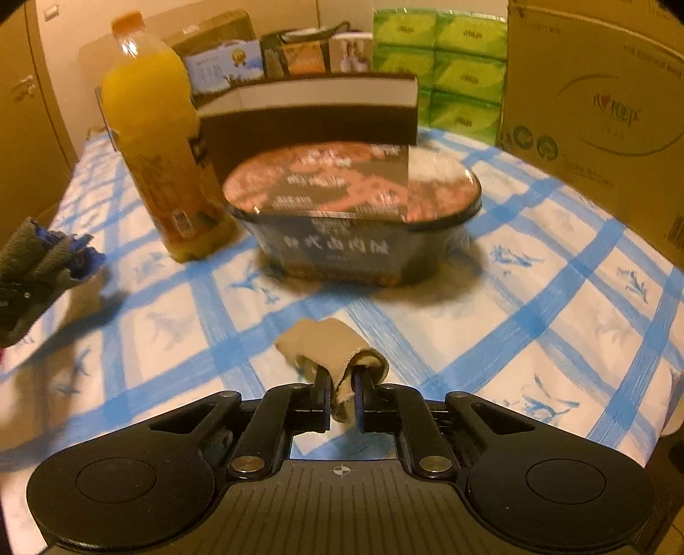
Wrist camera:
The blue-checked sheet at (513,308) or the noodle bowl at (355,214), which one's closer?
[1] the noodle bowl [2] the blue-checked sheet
1
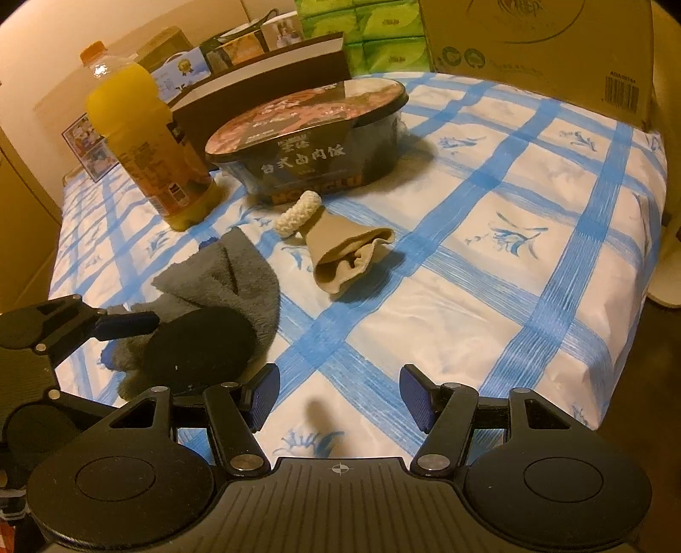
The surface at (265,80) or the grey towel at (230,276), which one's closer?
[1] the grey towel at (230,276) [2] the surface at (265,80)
1
